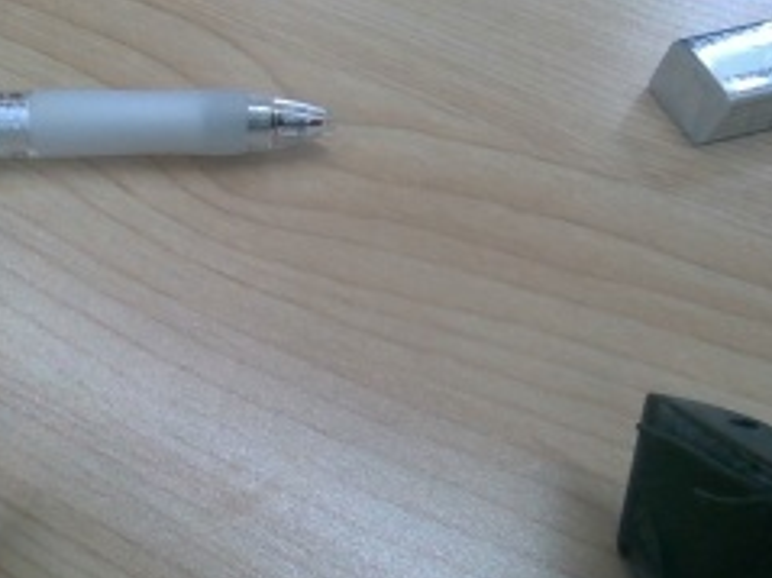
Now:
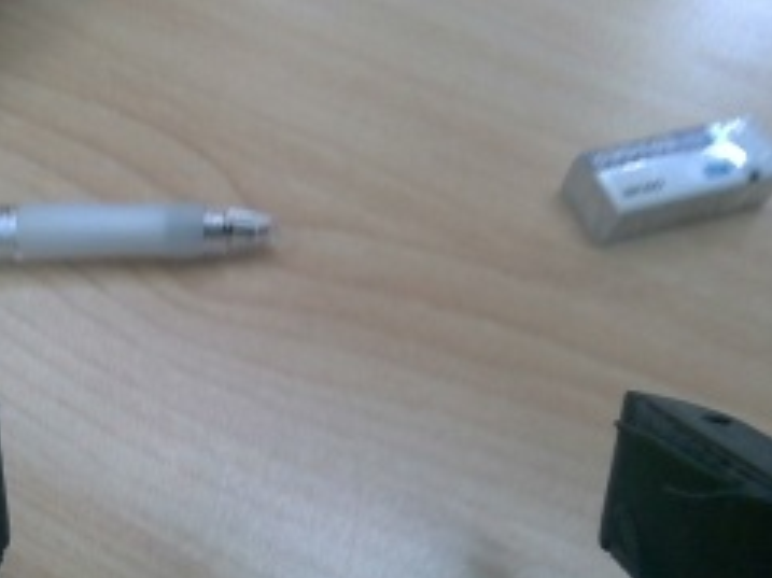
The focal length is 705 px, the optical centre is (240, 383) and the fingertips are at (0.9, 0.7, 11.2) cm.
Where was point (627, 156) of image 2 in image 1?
[736, 39]
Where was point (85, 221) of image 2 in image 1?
[110, 110]
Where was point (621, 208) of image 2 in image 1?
[729, 98]
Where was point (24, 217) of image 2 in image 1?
[37, 106]
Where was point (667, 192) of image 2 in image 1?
out of view
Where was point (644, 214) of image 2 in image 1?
[753, 107]
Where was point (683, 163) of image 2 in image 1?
out of view
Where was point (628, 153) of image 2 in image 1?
[736, 35]
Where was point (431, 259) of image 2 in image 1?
[506, 160]
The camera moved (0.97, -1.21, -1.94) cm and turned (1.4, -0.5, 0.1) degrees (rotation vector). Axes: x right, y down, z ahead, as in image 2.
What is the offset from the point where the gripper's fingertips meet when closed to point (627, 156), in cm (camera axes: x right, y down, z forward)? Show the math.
Same point in image 1: (736, 39)
Lens distortion: small
With the camera's turn undone = (736, 39) rotated by (-1.4, 0.5, -0.1) degrees = (739, 57)
Disparity in x = 739 - 627 = 112 px
Pixels from centre = 739 - 240 = 499 px
Depth = (focal length × move right - pixels from centre × move ahead) / disparity = (705 × 0.97 - 499 × (-1.94)) / 112 = (683.85 - (-968.06)) / 112 = 1651.91 / 112 = 14.7 cm
Right of the camera = (x - centre x) × depth / focal length = (627 - 240) × 14.7 / 705 = 8.1 cm
Down from the camera = (y - centre y) × depth / focal length = (156 - 383) × 14.7 / 705 = -4.7 cm
Offset = (right, down, depth) - fingertips = (8.1, -4.7, 14.7) - (0.9, 0.7, 11.2) = (7.2, -5.4, 3.5) cm
Between the fingers? no
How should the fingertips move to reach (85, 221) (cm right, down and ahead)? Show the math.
Same point in image 1: (110, 110)
Lens distortion: small
With the camera's turn undone = (110, 110) rotated by (-1.4, 0.5, -0.1) degrees = (117, 130)
Disparity in y = 130 - 221 = -91 px
Pixels from centre = 130 - 383 = -253 px
Depth = (focal length × move down - pixels from centre × move ahead) / disparity = (705 × (-1.21) - (-253) × (-1.94)) / (-91) = (-853.05 - 490.82) / (-91) = -1343.87 / (-91) = 14.8 cm
Right of the camera = (x - centre x) × depth / focal length = (85 - 240) × 14.8 / 705 = -3.3 cm
Down from the camera = (y - centre y) × depth / focal length = (221 - 383) × 14.8 / 705 = -3.4 cm
Offset = (right, down, depth) - fingertips = (-3.3, -3.4, 14.8) - (0.9, 0.7, 11.2) = (-4.2, -4.1, 3.6) cm
Between the fingers? no
